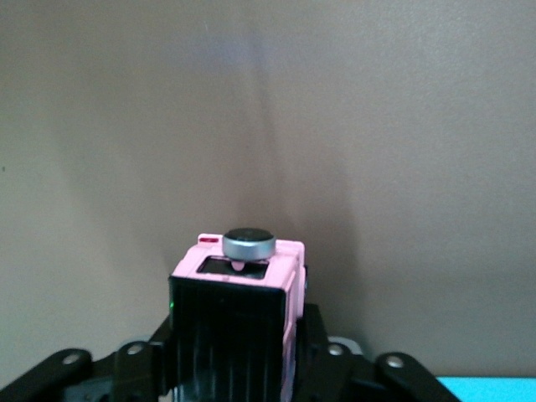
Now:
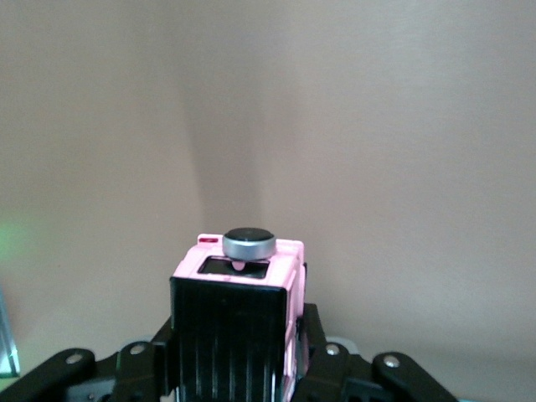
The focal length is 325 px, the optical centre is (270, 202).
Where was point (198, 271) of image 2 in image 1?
moved
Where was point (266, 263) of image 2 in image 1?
moved
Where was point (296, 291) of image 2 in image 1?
moved
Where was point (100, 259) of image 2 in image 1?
[77, 135]
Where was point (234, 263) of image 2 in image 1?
moved
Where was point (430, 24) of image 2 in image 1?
out of view
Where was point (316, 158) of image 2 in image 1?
out of view
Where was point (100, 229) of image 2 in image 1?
[76, 67]
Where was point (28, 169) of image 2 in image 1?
out of view
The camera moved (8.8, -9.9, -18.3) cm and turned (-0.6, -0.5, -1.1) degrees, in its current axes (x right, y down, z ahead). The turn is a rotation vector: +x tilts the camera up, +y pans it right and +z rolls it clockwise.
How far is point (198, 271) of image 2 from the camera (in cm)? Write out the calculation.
Match in image 1: it moved, so can't triangulate
Depth ≈ 12.7 cm
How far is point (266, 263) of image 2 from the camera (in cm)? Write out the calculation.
Match in image 1: it moved, so can't triangulate
Depth ≈ 13.9 cm
